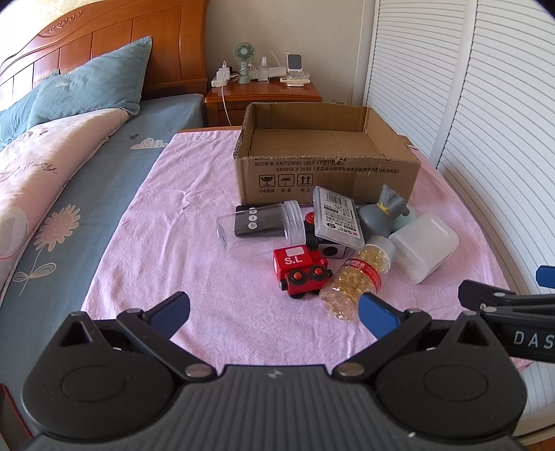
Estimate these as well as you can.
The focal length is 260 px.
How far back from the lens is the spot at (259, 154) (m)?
0.427 metres

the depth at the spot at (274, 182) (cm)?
32.6 centimetres

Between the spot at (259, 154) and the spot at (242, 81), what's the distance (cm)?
85.2 centimetres

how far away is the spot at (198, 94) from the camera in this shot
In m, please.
1.012 metres

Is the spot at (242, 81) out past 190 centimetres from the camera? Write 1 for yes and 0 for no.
0

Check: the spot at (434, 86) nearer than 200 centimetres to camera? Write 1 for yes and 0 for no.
1

